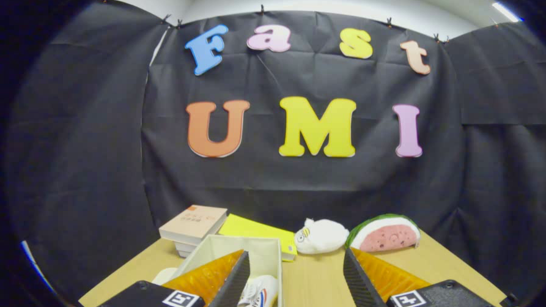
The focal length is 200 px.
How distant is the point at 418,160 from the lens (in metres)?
0.749

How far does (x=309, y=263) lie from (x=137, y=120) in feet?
3.320

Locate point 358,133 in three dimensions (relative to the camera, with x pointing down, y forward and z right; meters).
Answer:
(-0.103, 0.772, 0.356)

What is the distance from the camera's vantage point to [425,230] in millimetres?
751

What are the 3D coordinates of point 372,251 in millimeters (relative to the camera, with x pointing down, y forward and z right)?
(385, 533, 336)

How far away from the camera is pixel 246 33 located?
31.14 inches

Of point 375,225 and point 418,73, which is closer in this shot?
point 375,225

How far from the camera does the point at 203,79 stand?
2.651 ft

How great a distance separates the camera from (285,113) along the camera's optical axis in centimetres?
79.3

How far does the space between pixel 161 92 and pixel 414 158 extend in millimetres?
1264

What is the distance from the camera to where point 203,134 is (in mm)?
807

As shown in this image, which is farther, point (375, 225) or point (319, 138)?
point (319, 138)

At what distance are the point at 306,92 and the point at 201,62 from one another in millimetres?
528

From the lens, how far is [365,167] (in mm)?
770

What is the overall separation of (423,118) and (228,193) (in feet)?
3.255

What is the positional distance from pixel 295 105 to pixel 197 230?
0.639 metres

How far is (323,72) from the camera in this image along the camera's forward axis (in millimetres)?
768

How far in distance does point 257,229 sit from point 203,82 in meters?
0.740

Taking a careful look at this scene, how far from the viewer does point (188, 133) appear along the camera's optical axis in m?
0.810

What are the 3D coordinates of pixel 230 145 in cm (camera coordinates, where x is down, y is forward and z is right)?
(-3.8, 80.5, -17.8)

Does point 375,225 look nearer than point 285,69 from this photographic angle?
Yes
